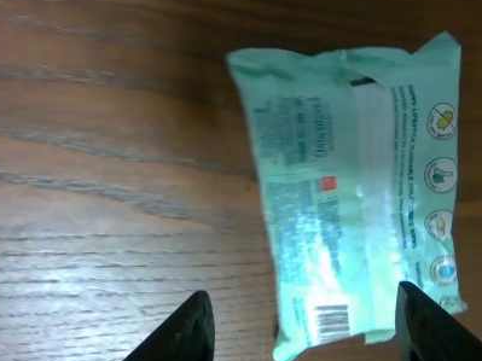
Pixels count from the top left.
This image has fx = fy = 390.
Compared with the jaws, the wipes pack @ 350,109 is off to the right.
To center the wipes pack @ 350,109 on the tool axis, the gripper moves 0.6 inches right and 1.6 inches up.
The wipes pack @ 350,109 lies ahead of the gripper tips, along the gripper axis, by 1.7 inches.
